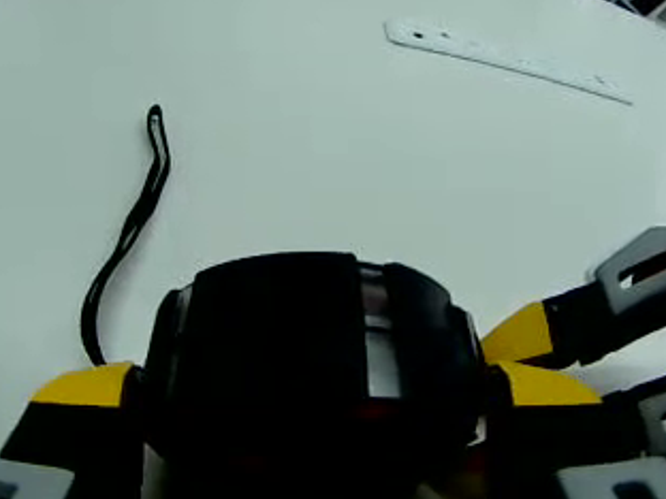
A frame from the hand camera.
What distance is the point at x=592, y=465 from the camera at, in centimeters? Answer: 6.3 cm
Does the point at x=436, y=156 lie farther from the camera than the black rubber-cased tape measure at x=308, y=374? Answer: yes
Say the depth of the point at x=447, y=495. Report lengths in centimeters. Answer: 14.3 cm
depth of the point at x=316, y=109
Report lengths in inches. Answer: 10.8 in
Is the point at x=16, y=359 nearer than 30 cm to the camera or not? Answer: yes
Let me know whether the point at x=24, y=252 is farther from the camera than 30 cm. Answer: no
